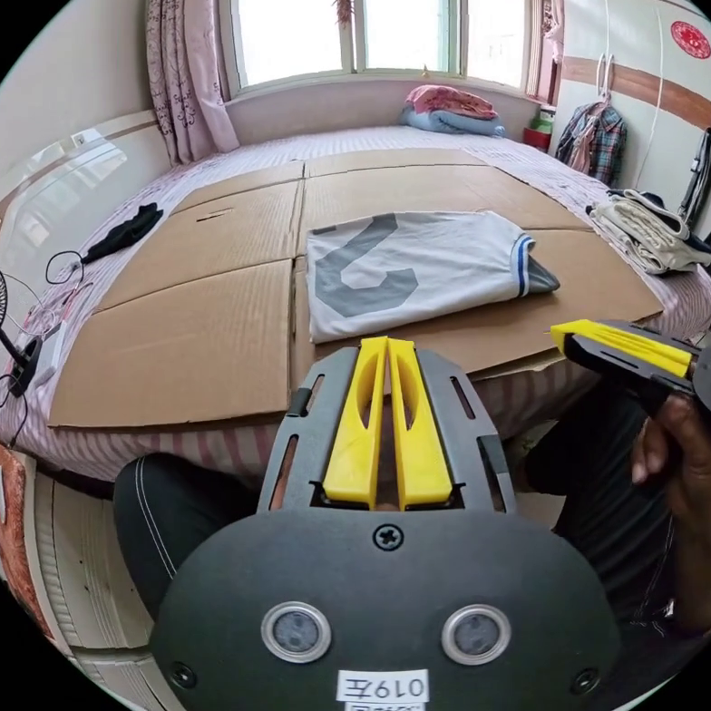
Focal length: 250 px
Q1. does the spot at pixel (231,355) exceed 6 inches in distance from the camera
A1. yes

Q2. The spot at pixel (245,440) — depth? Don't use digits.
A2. twelve inches

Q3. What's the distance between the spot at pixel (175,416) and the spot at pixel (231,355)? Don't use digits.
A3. five inches

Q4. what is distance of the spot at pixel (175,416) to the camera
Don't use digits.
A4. twelve inches

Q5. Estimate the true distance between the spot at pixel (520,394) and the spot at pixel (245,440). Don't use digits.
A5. sixteen inches

